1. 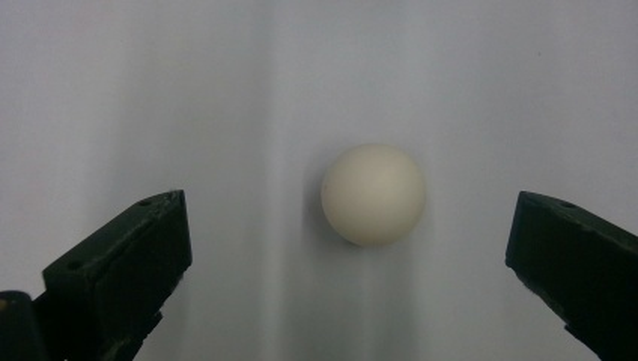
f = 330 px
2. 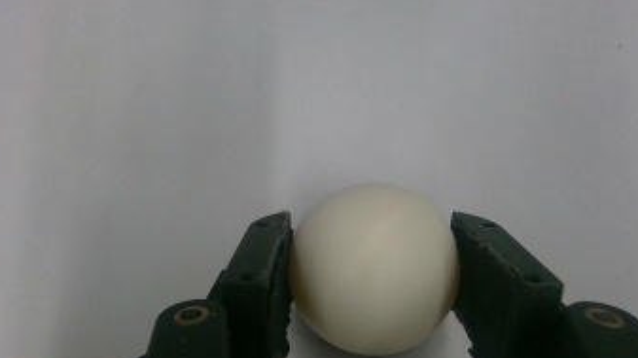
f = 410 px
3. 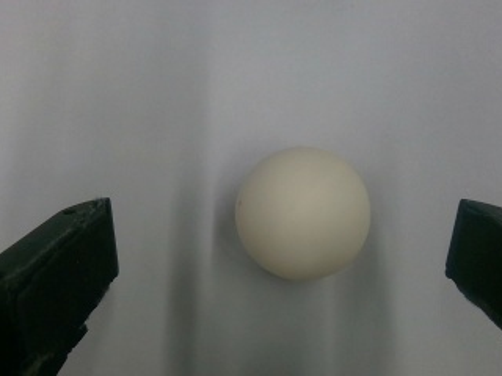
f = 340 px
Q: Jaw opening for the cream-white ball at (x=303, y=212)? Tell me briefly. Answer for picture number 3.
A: 37 millimetres
